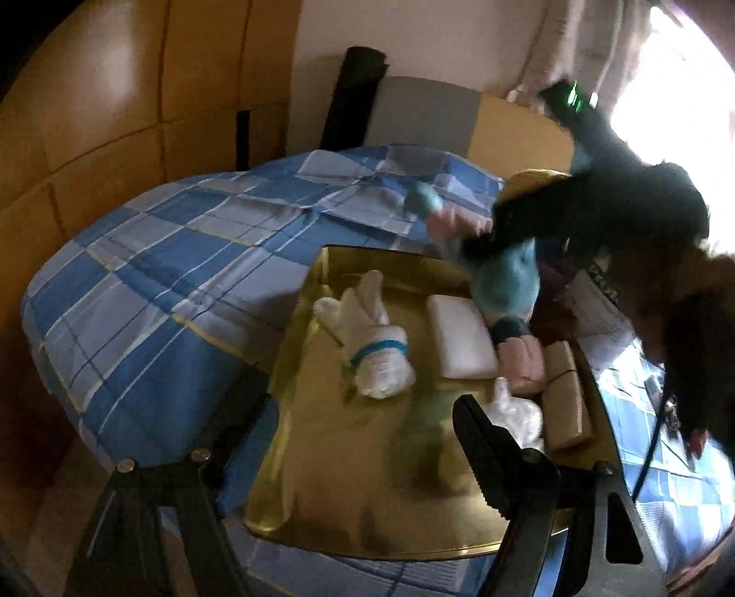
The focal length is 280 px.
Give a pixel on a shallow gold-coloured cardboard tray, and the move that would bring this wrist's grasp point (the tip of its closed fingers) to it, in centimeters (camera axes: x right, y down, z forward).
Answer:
(321, 459), offset (-3.1, 6.5, 5.5)

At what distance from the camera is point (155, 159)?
57.0 cm

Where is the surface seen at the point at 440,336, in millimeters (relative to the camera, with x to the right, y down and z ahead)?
(70, 15, 256)

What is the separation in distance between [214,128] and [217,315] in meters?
0.914

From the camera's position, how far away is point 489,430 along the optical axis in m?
0.086

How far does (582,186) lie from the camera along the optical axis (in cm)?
9.4

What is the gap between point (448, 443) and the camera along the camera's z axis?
8.01 inches

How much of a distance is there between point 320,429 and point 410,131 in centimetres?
99.8

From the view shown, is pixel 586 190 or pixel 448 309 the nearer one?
pixel 586 190

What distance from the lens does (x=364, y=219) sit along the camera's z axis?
0.453 metres

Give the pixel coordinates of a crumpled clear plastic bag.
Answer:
[514, 408]

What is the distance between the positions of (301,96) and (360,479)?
4.941 ft

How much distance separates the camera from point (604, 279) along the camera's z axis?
0.220 m

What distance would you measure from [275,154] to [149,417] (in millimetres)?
1352

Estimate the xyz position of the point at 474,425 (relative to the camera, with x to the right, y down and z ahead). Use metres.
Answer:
(0.040, 0.038, 0.092)

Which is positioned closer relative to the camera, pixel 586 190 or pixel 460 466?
pixel 586 190

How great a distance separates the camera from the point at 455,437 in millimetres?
208

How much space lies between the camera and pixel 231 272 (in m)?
0.323

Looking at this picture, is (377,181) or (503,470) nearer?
(503,470)
